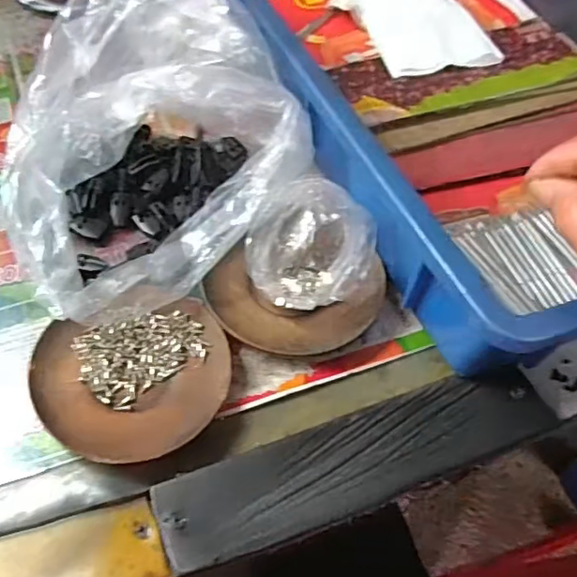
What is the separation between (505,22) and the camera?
0.55 metres

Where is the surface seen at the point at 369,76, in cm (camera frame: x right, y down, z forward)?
(5.8, -16.4, 48.0)

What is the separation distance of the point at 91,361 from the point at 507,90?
37.5cm

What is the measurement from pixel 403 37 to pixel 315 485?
1.237 ft

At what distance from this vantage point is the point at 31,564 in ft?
0.87

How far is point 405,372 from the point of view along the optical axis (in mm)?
355

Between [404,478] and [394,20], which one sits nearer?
[404,478]

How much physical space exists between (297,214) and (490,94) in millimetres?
204

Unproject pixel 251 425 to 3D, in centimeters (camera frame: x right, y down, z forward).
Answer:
(-2.4, 8.2, 32.4)

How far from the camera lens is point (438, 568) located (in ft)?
2.90

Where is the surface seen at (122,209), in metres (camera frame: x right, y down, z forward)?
(-0.121, -0.054, 0.397)

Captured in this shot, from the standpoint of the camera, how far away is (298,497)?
0.30 metres

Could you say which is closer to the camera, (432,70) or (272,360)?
(272,360)

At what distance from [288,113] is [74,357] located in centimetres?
20.0

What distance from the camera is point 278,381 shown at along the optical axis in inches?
13.47

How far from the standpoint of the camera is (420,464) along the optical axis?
0.32m

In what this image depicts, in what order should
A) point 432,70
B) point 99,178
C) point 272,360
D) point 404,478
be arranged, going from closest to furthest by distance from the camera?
point 404,478 → point 272,360 → point 99,178 → point 432,70

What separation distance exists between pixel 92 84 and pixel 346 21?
25.8 cm

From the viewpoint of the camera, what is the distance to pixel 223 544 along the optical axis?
279 millimetres

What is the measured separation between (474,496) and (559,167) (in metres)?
0.80

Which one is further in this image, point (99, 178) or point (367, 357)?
point (99, 178)

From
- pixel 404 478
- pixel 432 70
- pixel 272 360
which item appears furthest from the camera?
pixel 432 70

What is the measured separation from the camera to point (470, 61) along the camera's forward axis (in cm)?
49.4
